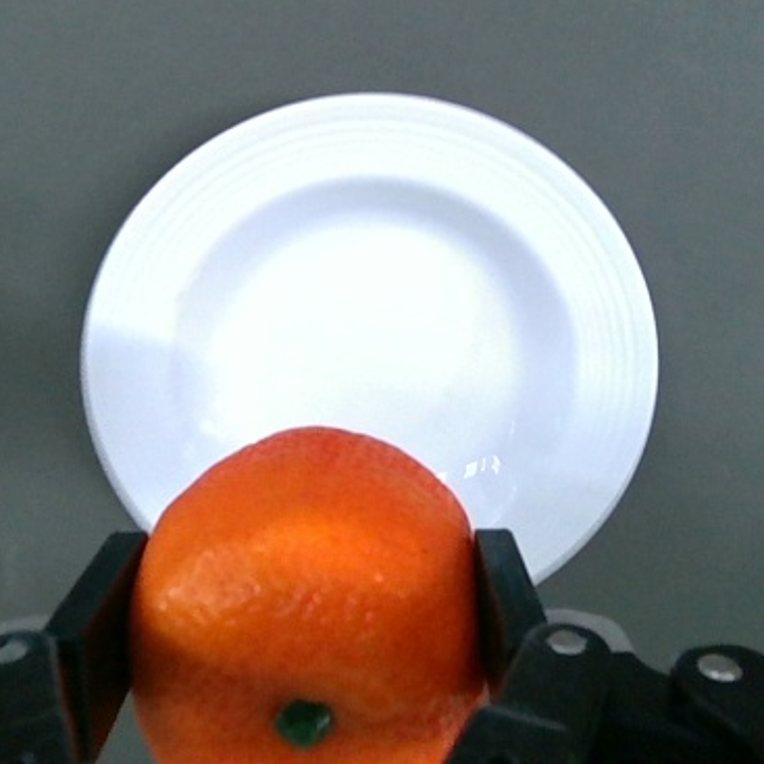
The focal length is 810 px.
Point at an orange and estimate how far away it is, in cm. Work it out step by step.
Position in the image: (304, 621)
Edge pixels: (134, 606), (473, 606)
Size in pixels = 473 - 134 = 339 px
Real size: about 5.8 cm
Depth = focal length * real size / size in pixels = 810 * 5.8 / 339 = 13.9 cm
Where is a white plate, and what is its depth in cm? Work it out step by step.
Position in the image: (379, 265)
Edge pixels: (94, 287), (657, 362)
Size in pixels = sqrt((657 - 94)^2 + (362 - 287)^2) = 568 px
Real size: about 21.5 cm
Depth = focal length * real size / size in pixels = 810 * 21.5 / 568 = 30.7 cm
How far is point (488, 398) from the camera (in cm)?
32.8
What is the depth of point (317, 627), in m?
0.127
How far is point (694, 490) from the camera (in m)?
0.351
